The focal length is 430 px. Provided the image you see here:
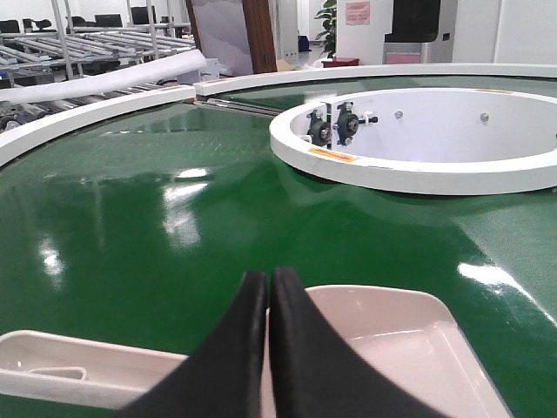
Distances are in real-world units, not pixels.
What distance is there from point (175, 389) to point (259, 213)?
494mm

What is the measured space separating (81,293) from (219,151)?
44.6cm

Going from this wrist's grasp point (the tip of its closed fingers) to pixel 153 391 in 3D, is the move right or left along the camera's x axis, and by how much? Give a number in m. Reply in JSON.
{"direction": "left", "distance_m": 0.017}

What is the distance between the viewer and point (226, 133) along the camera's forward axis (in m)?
0.940

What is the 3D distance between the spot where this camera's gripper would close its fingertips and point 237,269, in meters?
0.328

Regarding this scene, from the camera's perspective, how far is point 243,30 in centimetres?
192.8

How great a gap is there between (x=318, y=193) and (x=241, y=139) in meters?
0.325

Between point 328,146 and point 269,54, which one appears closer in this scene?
point 328,146

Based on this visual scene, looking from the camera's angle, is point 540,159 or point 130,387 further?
point 540,159

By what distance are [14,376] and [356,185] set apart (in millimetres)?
464

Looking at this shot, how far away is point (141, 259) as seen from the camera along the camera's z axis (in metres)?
0.472

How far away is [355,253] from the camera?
0.455 meters

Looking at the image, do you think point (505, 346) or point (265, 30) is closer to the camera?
point (505, 346)

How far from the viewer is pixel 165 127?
102.9 centimetres

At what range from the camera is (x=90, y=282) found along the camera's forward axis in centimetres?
43.7

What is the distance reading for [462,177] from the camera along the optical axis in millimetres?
551

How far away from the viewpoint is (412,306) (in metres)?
0.332

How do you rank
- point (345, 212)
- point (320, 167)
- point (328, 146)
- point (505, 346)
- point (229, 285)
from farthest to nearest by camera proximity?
point (328, 146)
point (320, 167)
point (345, 212)
point (229, 285)
point (505, 346)

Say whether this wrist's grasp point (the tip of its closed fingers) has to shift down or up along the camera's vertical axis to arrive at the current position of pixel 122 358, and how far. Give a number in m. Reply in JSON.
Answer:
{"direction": "down", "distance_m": 0.089}

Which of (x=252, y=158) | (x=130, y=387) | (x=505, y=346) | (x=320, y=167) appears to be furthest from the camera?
(x=252, y=158)

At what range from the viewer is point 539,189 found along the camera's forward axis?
22.27 inches

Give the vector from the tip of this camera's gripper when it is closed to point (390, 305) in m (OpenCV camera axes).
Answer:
(0.094, 0.058, 0.209)

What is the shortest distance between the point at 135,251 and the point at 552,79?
142.3 centimetres

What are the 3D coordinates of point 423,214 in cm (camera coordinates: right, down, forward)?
(19.2, 3.0, 52.7)

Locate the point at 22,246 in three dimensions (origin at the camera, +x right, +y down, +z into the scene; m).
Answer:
(-0.289, 0.067, 0.516)

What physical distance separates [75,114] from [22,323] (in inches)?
29.80

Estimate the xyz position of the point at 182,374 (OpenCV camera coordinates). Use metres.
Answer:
(-0.014, 0.030, 0.070)
